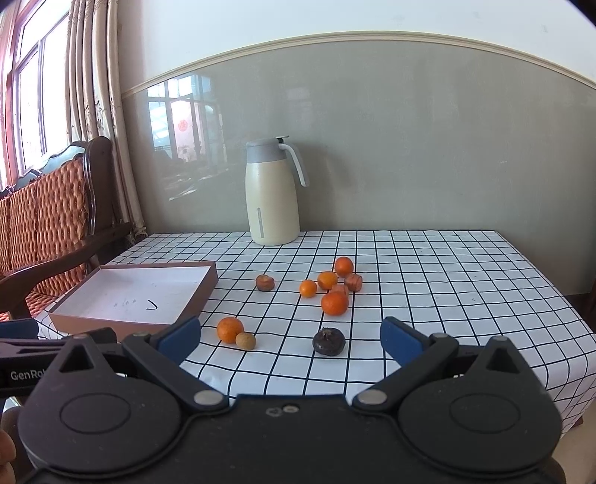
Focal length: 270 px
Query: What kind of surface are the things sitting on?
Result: They are on a table covered with a white cloth that has a black grid pattern.
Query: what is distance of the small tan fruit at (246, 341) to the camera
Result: Approx. 36.8 cm
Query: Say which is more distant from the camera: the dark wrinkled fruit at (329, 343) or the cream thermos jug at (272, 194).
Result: The cream thermos jug
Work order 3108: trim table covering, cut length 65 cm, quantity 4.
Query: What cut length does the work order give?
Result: 65 cm
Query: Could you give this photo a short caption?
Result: Robot gripper facing a table of fruit
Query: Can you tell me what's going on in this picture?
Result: A black gripper with blue pads faces a table holding a cream jug, a shallow box and several scattered round fruits in a room with a curtained window.
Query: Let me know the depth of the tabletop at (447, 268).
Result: Approx. 51.8 cm
